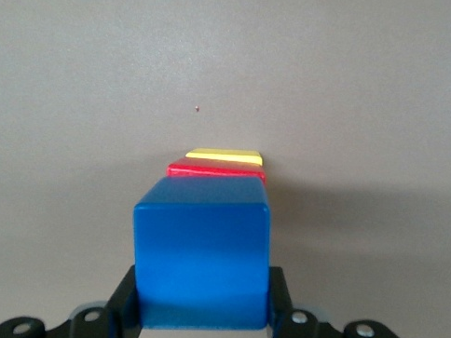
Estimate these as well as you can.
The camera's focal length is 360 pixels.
With depth measured from the camera, does `depth(the red block near (187,166)) < depth(the blue block near (202,228))` hold?
Answer:
no
If someone denied that the blue block near (202,228) is farther from the camera than the red block near (187,166), would they be wrong or right?
Answer:
right
